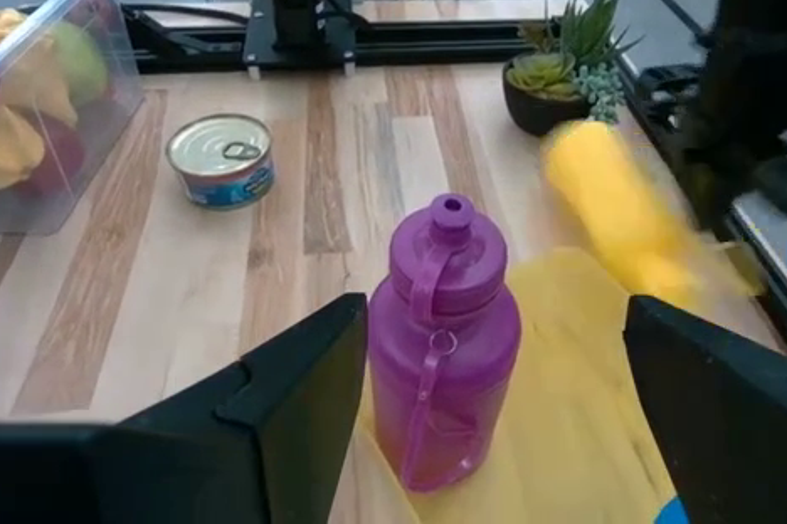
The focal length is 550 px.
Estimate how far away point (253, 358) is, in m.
0.076
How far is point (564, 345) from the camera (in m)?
0.401
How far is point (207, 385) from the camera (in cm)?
6.8
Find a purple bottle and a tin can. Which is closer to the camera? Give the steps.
Purple bottle: pixel (443, 345), depth ≈ 22.5 cm
Tin can: pixel (219, 146), depth ≈ 47.1 cm
Depths: 22.5 < 47.1
Answer: purple bottle
